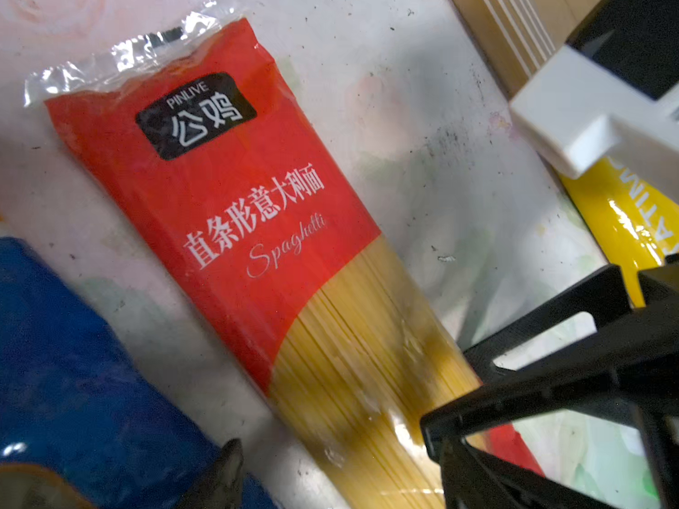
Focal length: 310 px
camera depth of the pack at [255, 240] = 4 inches
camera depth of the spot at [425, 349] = 5 inches
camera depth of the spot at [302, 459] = 5 inches
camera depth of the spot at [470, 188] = 7 inches
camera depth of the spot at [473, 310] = 7 inches
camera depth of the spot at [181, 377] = 5 inches
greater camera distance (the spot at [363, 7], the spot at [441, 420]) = the spot at [363, 7]
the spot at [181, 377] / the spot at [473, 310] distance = 6 inches
